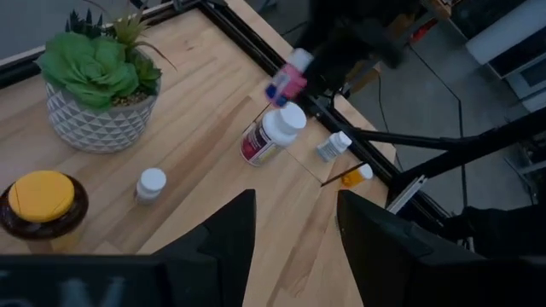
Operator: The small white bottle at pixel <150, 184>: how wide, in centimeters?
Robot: 3.3 cm
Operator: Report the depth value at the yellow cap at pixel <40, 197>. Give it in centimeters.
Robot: 25.2 cm
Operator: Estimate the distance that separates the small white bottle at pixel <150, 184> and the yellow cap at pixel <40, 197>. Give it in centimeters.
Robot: 13.5 cm
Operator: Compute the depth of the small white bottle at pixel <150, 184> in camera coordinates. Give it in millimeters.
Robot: 379 mm
